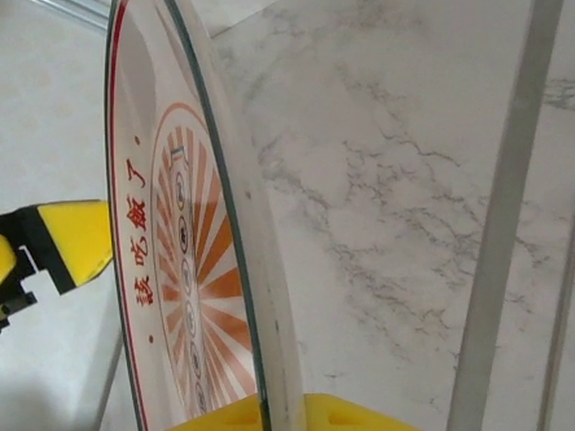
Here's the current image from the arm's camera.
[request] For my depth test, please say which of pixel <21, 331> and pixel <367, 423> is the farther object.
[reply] pixel <21, 331>
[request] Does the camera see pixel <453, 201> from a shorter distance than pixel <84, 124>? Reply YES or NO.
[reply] YES
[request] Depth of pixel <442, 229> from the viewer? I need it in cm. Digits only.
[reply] 30.5
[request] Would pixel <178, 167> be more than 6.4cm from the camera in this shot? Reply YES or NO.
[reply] YES
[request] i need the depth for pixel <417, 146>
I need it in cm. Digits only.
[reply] 34.0
